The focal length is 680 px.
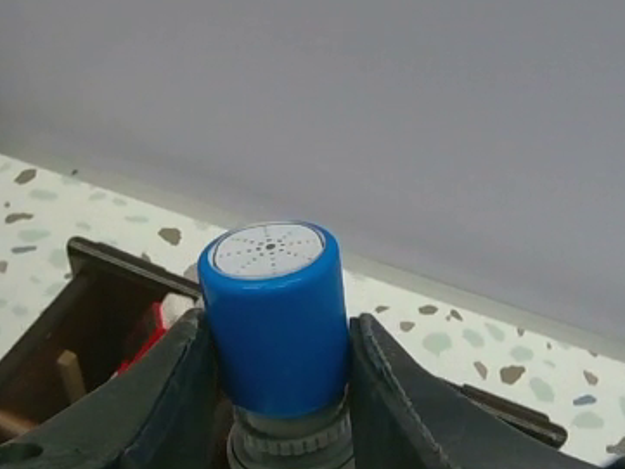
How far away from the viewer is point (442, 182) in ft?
1.512

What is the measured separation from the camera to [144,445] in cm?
7.9

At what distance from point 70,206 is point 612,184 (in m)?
0.368

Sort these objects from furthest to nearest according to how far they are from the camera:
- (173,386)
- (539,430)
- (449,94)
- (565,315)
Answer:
(565,315)
(449,94)
(539,430)
(173,386)

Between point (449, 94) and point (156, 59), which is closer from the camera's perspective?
point (449, 94)

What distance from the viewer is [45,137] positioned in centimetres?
55.3

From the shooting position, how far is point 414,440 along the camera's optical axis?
8.1cm

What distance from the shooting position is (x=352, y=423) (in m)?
0.140

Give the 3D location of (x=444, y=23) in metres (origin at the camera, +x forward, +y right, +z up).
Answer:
(0.393, 0.075, 0.120)

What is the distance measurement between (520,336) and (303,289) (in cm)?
36.6

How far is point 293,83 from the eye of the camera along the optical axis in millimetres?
449

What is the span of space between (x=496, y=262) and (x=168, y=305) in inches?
12.08

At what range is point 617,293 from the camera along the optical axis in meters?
0.470

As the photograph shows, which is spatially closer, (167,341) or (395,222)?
(167,341)

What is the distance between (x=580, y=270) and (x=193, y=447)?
409 millimetres

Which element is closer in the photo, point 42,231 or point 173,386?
point 173,386

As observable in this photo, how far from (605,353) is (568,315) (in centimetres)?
4.2

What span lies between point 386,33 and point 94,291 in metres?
0.237

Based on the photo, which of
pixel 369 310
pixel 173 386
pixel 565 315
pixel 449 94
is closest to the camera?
pixel 173 386

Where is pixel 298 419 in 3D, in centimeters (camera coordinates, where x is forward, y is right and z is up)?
(13.4, -0.3, -3.7)

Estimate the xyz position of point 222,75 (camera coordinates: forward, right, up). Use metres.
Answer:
(0.463, -0.061, 0.108)

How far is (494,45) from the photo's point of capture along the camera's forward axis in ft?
1.285

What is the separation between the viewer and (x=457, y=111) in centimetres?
42.4
